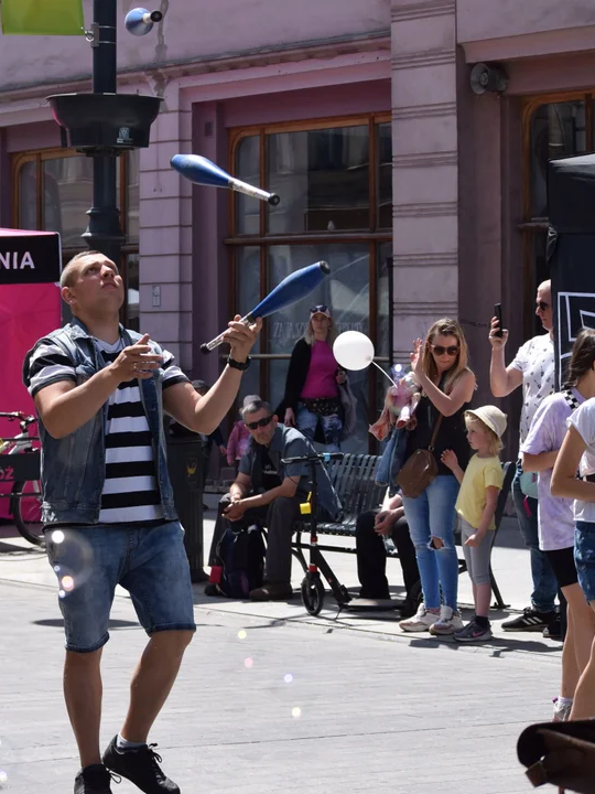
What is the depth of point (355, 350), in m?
9.008
